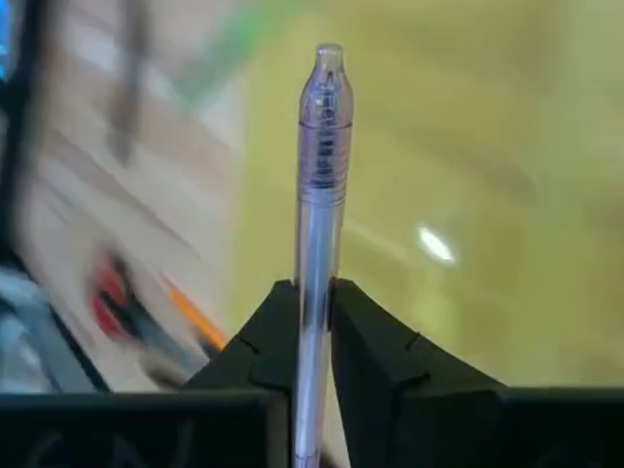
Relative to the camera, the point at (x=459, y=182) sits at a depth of 213 mm.
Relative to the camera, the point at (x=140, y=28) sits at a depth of 388 mm.
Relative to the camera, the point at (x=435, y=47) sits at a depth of 220 mm.
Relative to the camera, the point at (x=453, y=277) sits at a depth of 215 mm.
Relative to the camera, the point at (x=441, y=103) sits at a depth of 218 mm.
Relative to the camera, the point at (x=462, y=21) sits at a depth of 212 mm.
